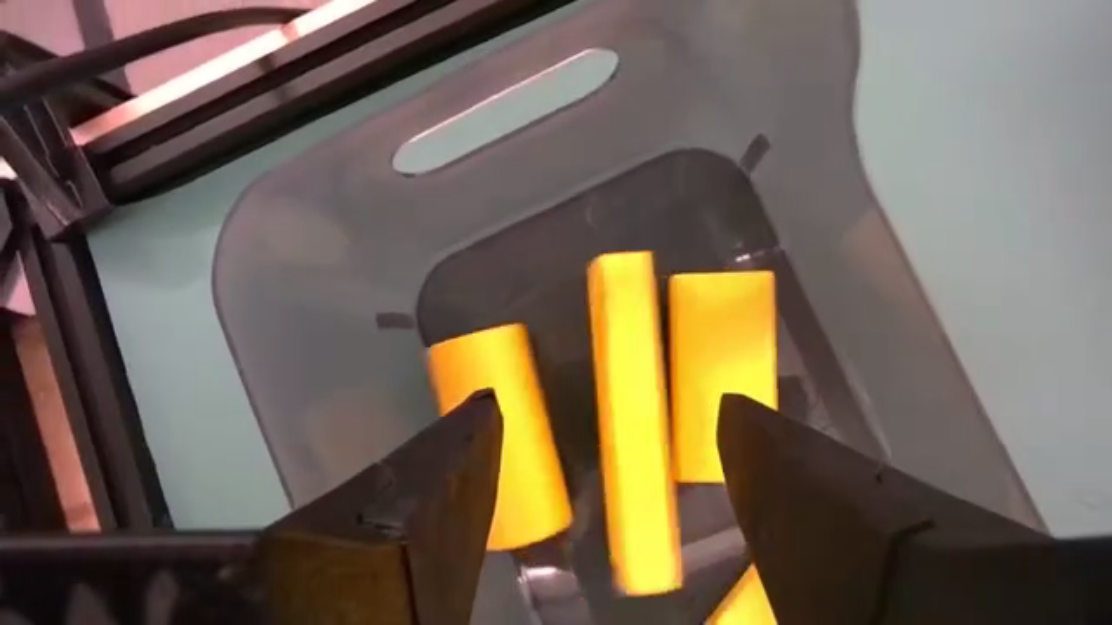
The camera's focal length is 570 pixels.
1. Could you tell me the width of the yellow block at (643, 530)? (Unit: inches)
0.7
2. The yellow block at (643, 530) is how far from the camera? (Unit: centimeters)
14.0
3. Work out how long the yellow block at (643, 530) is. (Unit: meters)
0.086
